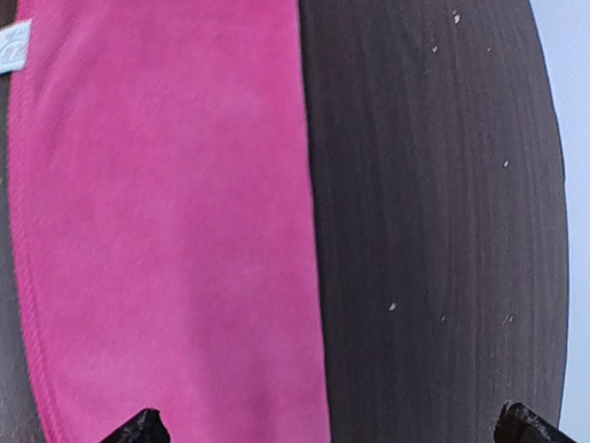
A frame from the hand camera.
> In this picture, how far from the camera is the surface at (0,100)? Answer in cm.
14.3 cm
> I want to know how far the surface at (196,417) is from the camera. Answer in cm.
17.0 cm
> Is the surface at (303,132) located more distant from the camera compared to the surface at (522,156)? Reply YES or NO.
NO
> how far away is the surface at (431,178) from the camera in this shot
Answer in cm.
26.4 cm
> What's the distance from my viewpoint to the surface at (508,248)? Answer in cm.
30.9 cm
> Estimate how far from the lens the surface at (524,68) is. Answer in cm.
33.9 cm
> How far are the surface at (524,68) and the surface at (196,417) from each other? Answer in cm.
42.3 cm
